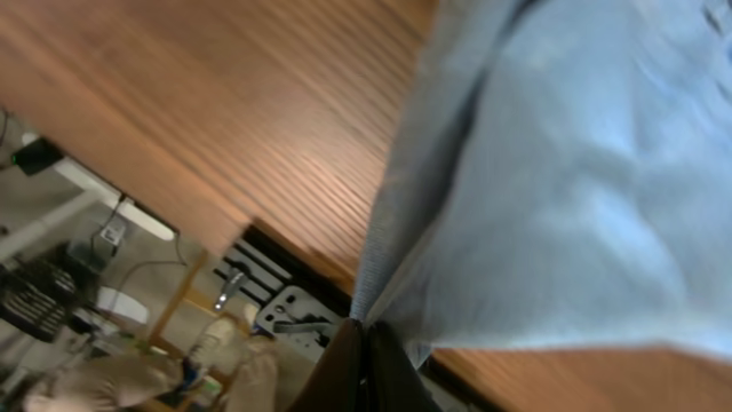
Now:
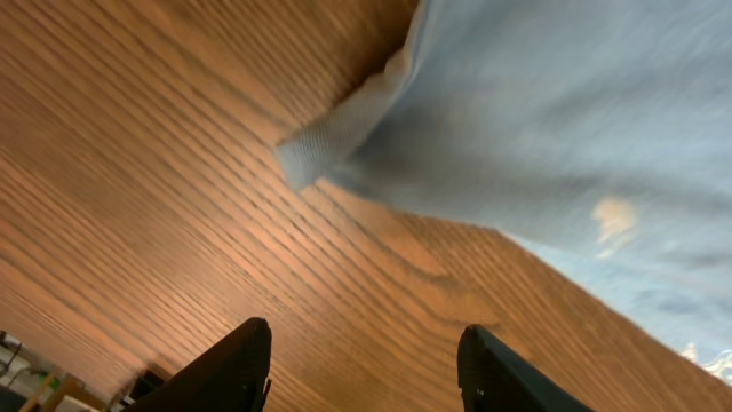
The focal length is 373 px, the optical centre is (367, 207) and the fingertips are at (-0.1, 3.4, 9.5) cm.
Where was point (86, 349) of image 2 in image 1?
[202, 211]
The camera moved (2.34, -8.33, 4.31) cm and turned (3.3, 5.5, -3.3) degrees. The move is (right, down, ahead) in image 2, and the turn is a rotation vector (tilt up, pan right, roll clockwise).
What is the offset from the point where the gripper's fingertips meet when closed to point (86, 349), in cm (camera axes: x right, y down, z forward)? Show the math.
Match in image 1: (202, 211)
Lens distortion: small
With the camera's turn undone = (202, 211) rotated by (-3.3, -5.5, 3.3) degrees = (156, 222)
Disparity in y = 222 - 349 = -127 px
Pixels from centre = 222 - 207 = 15 px
Depth = (focal length · move down - pixels from centre · move ahead) / disparity = (373 · (-8.33) - 15 · 4.31) / (-127) = (-3107.09 - 64.65) / (-127) = -3171.74 / (-127) = 25.0 cm
Right of the camera ≈ -19.1 cm
Down from the camera ≈ 9.7 cm
From the fingertips = (right, down, depth) - fingertips = (-19.1, 9.7, 25.0) - (-0.1, 3.4, 9.5) = (-19.0, 6.3, 15.5) cm
Between the fingers? no
